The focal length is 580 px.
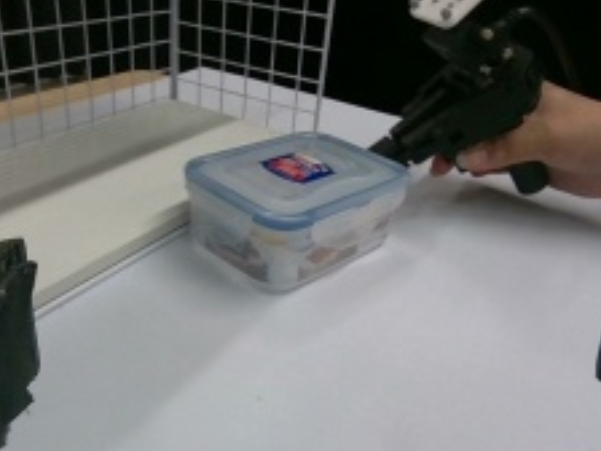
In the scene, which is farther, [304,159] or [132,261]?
[304,159]

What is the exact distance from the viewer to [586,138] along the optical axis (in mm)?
402

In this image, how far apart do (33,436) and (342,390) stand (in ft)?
0.428

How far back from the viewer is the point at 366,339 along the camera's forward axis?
0.973 ft

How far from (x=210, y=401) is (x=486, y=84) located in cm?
26.5

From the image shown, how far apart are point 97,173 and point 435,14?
24.3 centimetres

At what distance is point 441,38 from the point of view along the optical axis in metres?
0.383

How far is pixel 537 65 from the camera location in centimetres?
39.4

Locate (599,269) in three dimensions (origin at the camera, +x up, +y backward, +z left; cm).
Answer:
(-2.9, -39.2, -19.5)

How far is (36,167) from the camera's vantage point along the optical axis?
0.389 meters

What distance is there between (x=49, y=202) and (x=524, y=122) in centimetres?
31.3

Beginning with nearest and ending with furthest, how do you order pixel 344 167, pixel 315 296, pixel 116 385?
pixel 116 385
pixel 315 296
pixel 344 167

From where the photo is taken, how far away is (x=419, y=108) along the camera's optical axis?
421 mm

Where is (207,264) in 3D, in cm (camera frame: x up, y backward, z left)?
(-2.3, -33.9, 5.5)

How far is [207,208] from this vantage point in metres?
0.327

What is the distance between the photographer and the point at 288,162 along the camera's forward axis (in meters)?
0.360

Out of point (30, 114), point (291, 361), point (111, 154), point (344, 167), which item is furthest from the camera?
point (30, 114)

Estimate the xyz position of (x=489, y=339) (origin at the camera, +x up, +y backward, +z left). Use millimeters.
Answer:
(-60, -310, -98)

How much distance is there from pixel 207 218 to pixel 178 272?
35 millimetres

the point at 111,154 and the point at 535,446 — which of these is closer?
the point at 535,446

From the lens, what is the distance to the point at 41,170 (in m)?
0.387

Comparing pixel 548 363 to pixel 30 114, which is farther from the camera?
pixel 30 114

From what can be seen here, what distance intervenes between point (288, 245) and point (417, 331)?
81 mm
